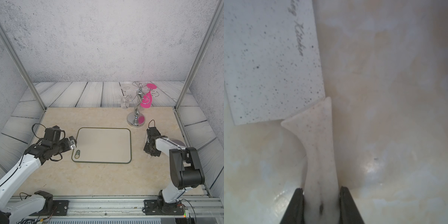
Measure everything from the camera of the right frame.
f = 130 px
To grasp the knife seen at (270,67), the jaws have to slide left.
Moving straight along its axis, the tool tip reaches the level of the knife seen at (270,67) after 2.3cm.
